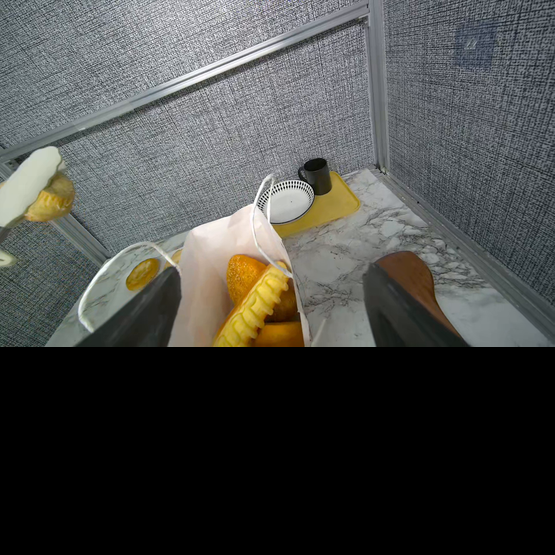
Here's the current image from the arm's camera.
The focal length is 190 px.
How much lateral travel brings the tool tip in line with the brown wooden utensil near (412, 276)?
Right by 288 millimetres.
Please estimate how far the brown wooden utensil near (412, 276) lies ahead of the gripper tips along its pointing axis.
~203 millimetres.
